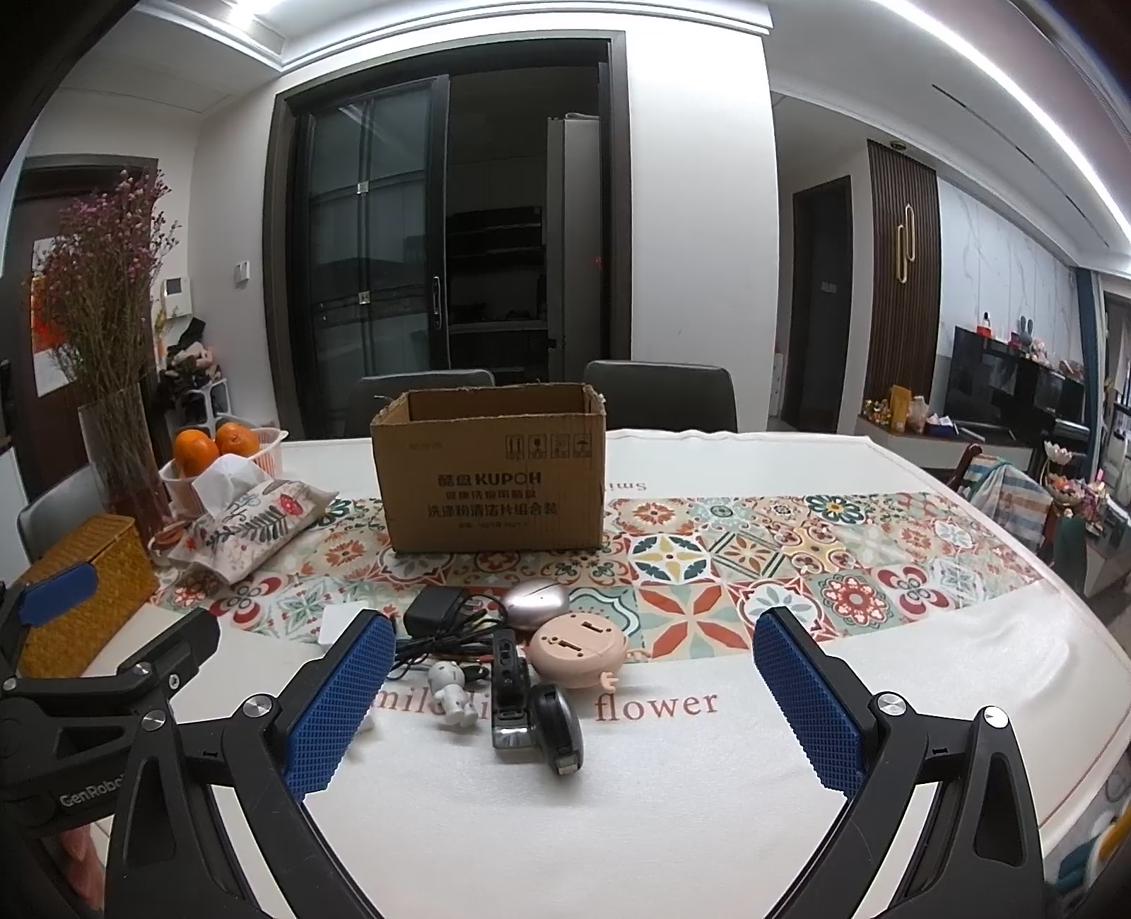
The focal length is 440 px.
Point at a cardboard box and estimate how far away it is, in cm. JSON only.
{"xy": [493, 467], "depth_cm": 41.0}
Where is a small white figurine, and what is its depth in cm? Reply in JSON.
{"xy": [445, 678], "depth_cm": 27.1}
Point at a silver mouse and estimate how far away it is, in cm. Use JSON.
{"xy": [536, 601], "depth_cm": 34.6}
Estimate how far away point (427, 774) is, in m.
0.22
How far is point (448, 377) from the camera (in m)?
0.90
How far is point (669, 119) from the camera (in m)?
1.17
